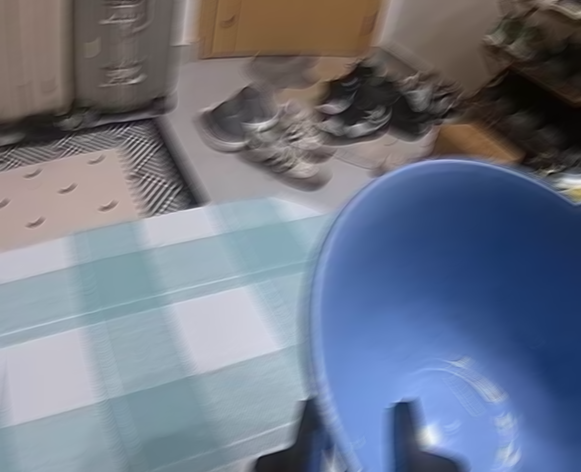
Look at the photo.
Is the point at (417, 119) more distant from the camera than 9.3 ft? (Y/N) N
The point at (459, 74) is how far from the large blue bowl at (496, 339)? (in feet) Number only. 8.3
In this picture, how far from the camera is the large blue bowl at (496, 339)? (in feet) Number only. 0.6
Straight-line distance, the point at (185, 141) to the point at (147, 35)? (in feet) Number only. 1.4
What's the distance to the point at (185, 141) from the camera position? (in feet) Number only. 5.7
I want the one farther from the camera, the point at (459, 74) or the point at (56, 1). point at (459, 74)
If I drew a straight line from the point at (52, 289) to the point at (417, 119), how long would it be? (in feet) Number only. 5.8
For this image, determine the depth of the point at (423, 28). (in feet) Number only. 8.6
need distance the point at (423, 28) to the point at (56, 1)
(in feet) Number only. 6.7
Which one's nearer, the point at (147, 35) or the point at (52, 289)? point at (52, 289)
